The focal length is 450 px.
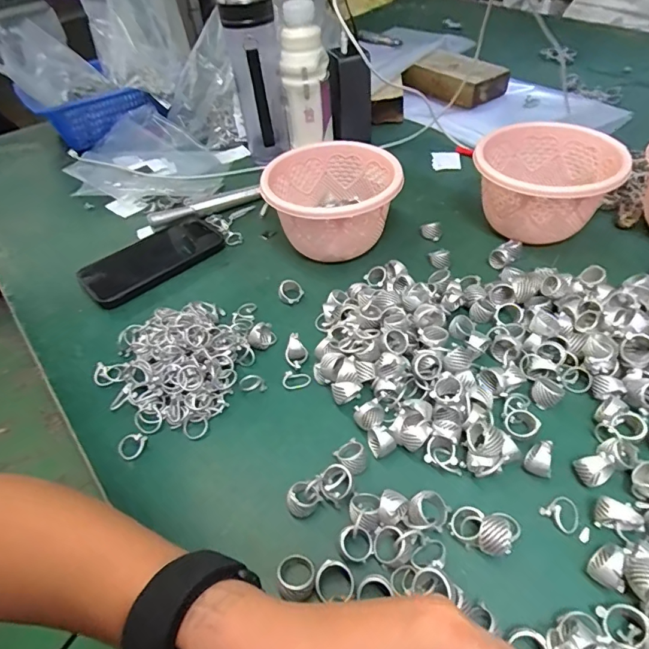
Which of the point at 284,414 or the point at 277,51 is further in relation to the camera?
the point at 277,51

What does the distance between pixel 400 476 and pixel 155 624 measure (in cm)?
21.4

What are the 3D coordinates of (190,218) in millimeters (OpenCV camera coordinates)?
(-174, -137, 587)

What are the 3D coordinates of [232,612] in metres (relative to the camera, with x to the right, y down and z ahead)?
(-0.033, 0.103, 0.163)

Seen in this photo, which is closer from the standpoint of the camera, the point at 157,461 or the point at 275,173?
the point at 157,461

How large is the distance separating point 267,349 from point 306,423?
92 mm

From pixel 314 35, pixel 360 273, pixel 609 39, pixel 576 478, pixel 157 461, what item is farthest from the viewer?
pixel 609 39

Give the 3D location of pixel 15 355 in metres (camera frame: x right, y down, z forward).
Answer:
(-0.944, 0.096, 1.390)

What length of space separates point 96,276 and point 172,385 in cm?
20.4

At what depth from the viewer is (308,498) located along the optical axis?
32.4cm

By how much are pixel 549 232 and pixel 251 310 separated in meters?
0.331

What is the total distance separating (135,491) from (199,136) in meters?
0.647

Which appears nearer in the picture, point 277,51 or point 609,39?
point 277,51

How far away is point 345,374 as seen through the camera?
37.4 centimetres

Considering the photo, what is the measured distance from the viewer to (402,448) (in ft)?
1.148

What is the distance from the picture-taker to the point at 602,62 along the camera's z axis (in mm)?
844

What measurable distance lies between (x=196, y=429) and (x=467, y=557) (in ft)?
0.738

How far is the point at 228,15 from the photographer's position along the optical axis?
0.568 metres

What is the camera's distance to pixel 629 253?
0.509m

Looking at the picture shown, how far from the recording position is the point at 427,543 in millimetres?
301

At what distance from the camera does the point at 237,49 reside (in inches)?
23.50

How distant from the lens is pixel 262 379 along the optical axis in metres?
0.405

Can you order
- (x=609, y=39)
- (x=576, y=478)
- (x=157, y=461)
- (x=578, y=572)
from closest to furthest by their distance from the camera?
(x=578, y=572) → (x=576, y=478) → (x=157, y=461) → (x=609, y=39)
